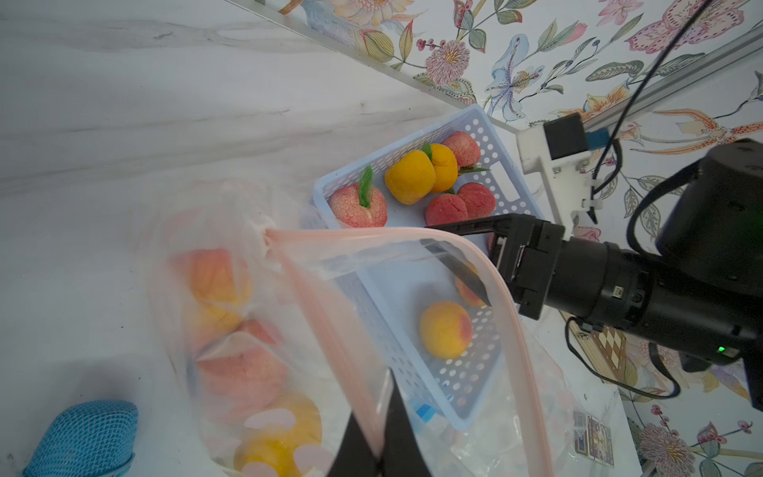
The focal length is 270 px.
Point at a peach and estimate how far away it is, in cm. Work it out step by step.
Position in the image: (446, 332)
Opposite edges: (419, 330), (472, 330)
Size in pixels = 472 − 419 = 53 px
True size ≈ 6.0 cm
Depth = focal length × true size / size in pixels = 270 × 6.0 / 53 = 30.6 cm
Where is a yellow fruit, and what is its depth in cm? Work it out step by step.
Position in the image: (409, 177)
Opposite edges: (392, 193), (431, 162)
Size in pixels = √((431 − 392)² + (193 − 162)²) = 50 px
True size ≈ 6.0 cm
Depth = focal length × true size / size in pixels = 270 × 6.0 / 50 = 32.4 cm
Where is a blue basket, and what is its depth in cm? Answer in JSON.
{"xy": [454, 386], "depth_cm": 28.5}
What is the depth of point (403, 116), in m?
0.440
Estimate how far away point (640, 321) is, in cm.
17.0
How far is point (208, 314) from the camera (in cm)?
20.6
